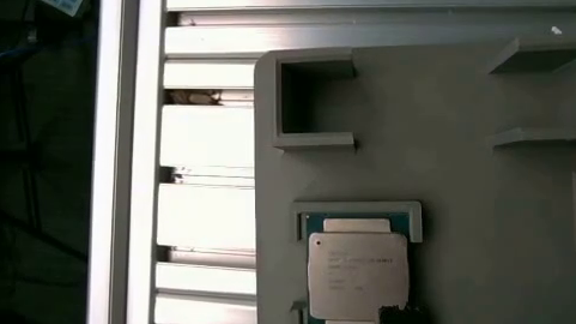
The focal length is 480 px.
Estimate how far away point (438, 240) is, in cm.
21.1
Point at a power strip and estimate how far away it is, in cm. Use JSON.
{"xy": [66, 0], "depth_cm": 109.9}
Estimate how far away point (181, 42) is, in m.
0.243
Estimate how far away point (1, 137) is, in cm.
112.1
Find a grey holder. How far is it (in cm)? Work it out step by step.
Location: (559, 94)
Opposite edges: (548, 39), (554, 140)
Span in pixels = sqrt((554 - 548)^2 + (140 - 39)^2) = 101 px
Actual span: about 3.8 cm
Distance from the camera = focal length * actual span / span in pixels = 480 * 3.8 / 101 = 18.1 cm
